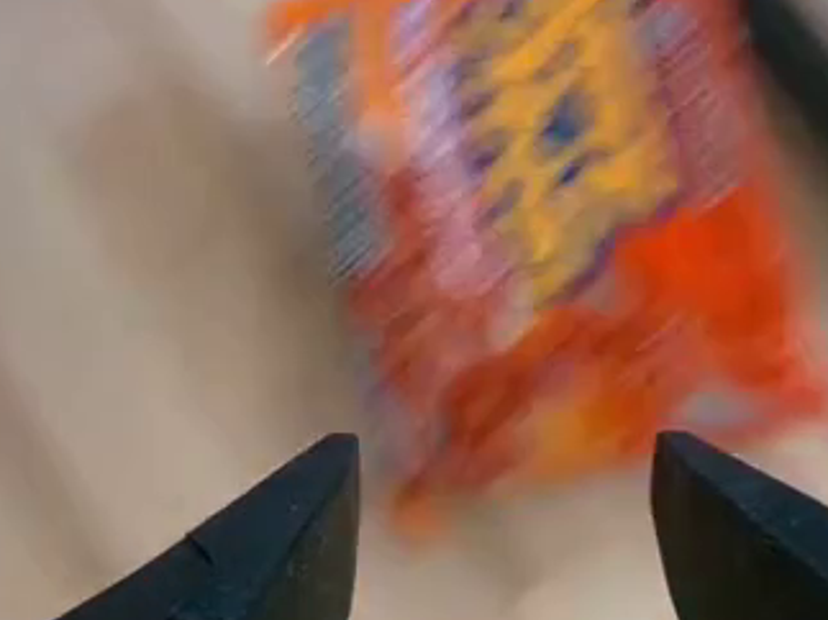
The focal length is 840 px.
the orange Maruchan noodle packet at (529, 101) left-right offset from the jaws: 0.01 meters right
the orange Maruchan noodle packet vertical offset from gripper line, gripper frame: 0.04 meters up
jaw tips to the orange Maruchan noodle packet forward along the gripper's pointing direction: 0.12 meters
